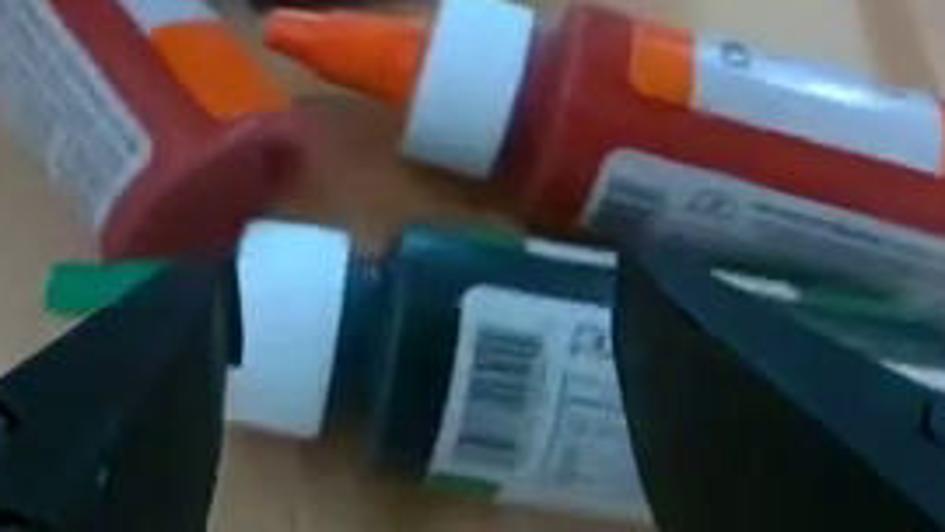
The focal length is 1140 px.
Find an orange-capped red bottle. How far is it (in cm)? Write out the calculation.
Position in the image: (834, 180)
Edges: (650, 231), (699, 41)
Apparent size = √((699 - 650)² + (231 - 41)²) = 196 px
Physical size ≈ 2.9 cm
Distance from the camera = focal length · physical size / apparent size = 1140 · 2.9 / 196 = 16.9 cm
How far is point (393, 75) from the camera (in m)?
0.173
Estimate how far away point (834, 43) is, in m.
0.213
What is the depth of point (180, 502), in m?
0.086
